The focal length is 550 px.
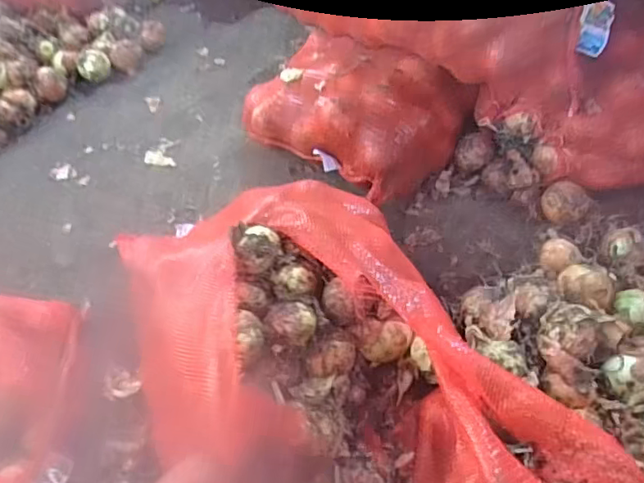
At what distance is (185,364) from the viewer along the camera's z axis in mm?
695

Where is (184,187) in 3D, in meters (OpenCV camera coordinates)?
(-0.296, -0.116, 1.182)

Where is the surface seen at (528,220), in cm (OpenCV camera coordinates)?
(38.5, -3.9, 102.2)

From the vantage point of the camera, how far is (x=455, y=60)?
2.971 feet

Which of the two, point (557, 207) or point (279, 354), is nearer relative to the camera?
point (279, 354)

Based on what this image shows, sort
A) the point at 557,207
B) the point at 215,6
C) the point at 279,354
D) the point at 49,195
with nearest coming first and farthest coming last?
the point at 279,354 → the point at 557,207 → the point at 49,195 → the point at 215,6

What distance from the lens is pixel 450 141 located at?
1067mm

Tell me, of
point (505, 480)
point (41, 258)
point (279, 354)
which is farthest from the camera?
point (41, 258)

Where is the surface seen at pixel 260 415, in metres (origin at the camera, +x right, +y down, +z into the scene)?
(-0.084, 0.240, 0.755)

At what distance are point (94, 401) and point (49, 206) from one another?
507mm

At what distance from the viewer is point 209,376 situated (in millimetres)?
653

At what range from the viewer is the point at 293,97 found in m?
1.066

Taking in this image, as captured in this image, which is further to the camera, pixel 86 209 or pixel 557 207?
pixel 86 209

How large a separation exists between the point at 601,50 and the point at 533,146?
0.199 meters

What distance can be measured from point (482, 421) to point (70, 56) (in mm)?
1310

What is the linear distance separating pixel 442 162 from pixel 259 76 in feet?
1.865

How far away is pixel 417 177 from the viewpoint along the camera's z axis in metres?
1.071

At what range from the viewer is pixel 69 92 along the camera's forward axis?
55.49 inches

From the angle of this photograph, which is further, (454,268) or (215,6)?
(215,6)

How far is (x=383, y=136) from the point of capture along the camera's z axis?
98.2 cm

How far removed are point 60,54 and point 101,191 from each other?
45.4 centimetres

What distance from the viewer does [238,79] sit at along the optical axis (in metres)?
1.394
